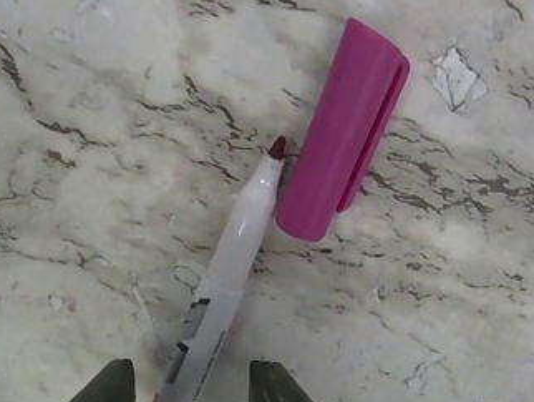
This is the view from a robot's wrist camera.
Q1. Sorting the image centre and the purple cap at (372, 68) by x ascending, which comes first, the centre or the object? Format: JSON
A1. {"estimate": "the centre"}

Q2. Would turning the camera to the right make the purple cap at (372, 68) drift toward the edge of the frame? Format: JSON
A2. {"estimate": "no"}

